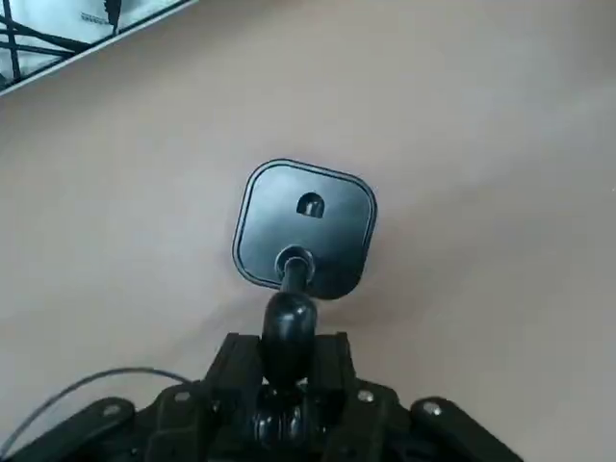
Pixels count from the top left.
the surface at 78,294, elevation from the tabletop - 0in
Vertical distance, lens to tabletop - 14in
